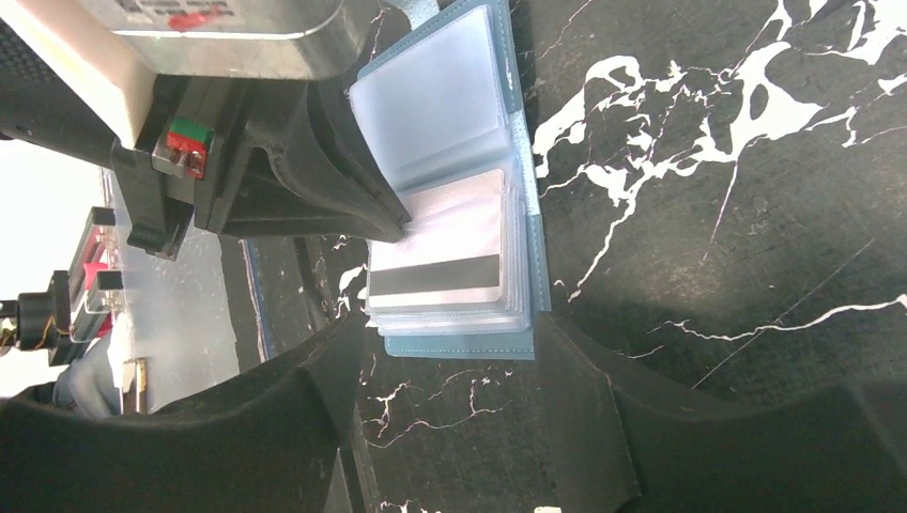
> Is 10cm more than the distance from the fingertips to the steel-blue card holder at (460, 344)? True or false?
True
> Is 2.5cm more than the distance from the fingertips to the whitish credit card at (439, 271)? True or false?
False
